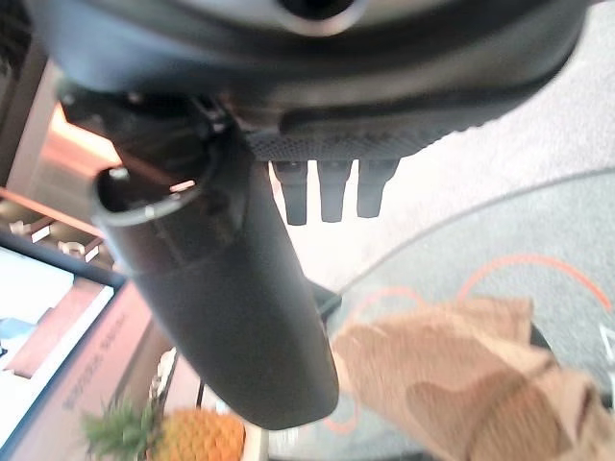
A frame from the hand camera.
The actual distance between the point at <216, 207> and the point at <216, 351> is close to 4.8 centimeters.
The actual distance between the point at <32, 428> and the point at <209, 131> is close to 179.5 centimeters.
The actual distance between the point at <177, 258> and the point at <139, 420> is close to 45.6 centimeters.
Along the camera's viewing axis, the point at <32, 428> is 118.5 centimeters out.
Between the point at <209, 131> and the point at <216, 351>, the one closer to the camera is the point at <209, 131>.
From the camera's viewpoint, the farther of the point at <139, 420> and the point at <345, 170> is the point at <139, 420>.
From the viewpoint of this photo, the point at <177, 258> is 7.1 centimeters away.
